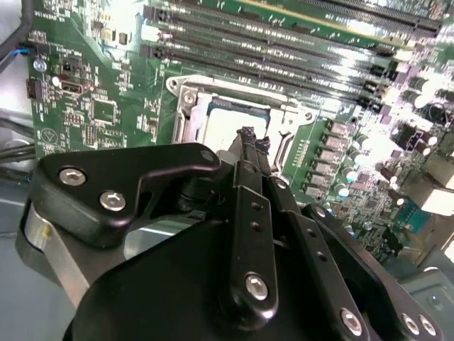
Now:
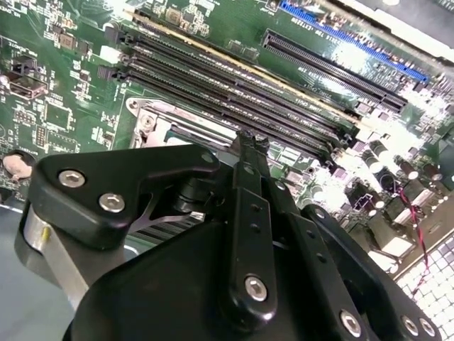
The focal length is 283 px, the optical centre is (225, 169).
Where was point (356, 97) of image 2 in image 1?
[387, 33]
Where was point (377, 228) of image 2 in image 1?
[435, 169]
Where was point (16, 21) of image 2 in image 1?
[62, 26]
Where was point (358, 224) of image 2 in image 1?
[412, 171]
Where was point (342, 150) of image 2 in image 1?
[384, 87]
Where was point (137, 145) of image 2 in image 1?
[181, 125]
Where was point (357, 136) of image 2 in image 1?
[396, 69]
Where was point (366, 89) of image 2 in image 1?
[397, 19]
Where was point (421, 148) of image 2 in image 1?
out of view
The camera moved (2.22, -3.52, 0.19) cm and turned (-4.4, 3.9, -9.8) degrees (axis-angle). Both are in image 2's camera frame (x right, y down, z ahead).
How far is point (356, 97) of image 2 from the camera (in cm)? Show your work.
Match in image 1: (387, 33)
Lens distortion: small
With the camera's turn undone = (387, 33) rotated by (4.4, -3.9, 9.8) degrees = (390, 40)
Shift in y = 40 - 97 = -57 px
Pixels from centre = 40 - 169 = -129 px
Depth = (focal length × move down - pixels from centre × move ahead) / shift = (283 × (-3.52) - (-129) × 0.19) / (-57) = (-996.16 - (-24.51)) / (-57) = -971.65 / (-57) = 17.0 cm
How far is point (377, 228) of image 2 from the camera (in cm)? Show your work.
Match in image 1: (435, 169)
Lens distortion: small
With the camera's turn undone = (435, 169) rotated by (4.4, -3.9, 9.8) degrees = (405, 180)
Shift in y = 180 - 228 = -48 px
Pixels from centre = 180 - 169 = 11 px
Depth = (focal length × move down - pixels from centre × move ahead) / shift = (283 × (-3.52) - 11 × 0.19) / (-48) = (-996.16 - 2.09) / (-48) = -998.25 / (-48) = 20.8 cm
